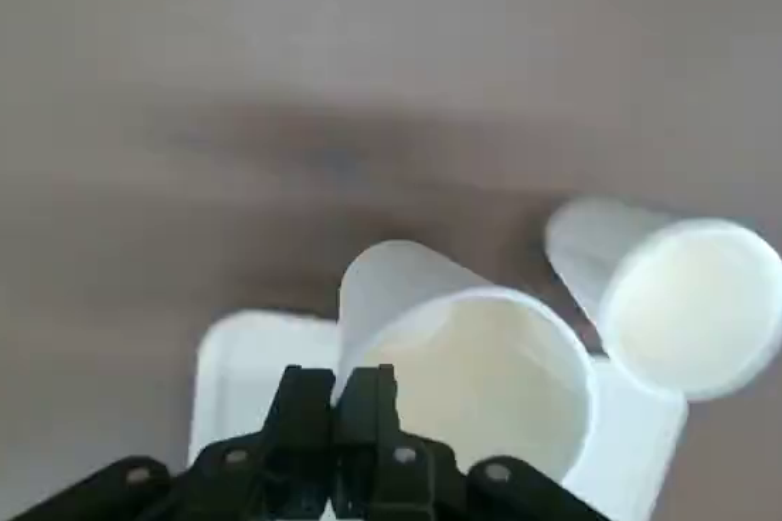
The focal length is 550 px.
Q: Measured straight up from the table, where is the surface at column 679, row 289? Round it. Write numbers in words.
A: five centimetres
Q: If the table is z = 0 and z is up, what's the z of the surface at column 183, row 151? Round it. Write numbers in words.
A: zero centimetres
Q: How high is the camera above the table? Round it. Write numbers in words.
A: thirty-one centimetres
